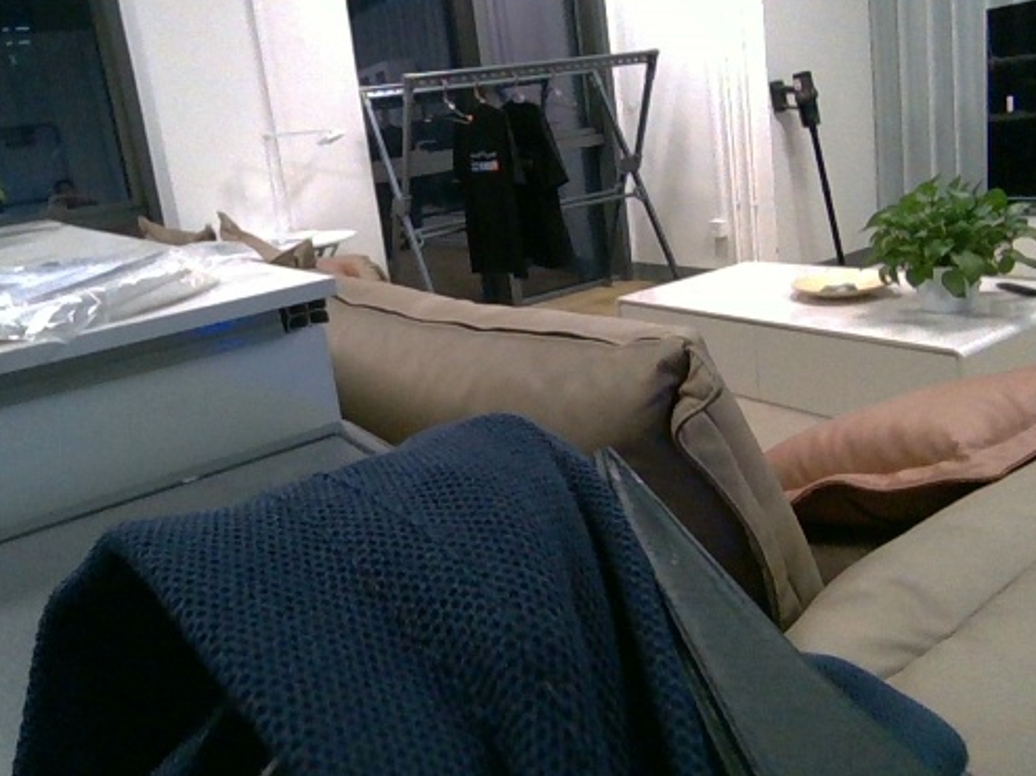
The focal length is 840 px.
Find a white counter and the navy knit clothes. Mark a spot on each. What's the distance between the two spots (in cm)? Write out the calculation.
White counter: pixel (36, 372), depth ≈ 58.1 cm
Navy knit clothes: pixel (393, 623), depth ≈ 6.8 cm
Gap across the image ≈ 28.6 cm
Depth gap = 58.1 - 6.8 = 51.3 cm
Total distance = √(gap across the image² + depth gap²) = √(28.6² + 51.3²) = 58.7 cm
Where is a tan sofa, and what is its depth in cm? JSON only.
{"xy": [521, 372], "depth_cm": 73.6}
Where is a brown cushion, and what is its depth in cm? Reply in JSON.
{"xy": [959, 430], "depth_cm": 88.0}
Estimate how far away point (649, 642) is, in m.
0.07
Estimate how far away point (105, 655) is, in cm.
8.3
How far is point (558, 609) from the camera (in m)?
0.07
